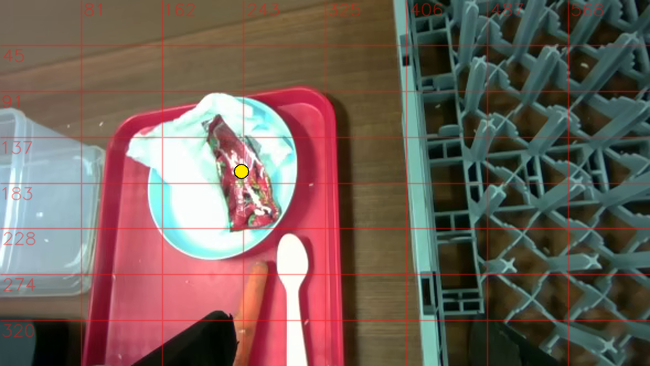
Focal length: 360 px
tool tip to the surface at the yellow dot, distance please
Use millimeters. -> around 322 mm
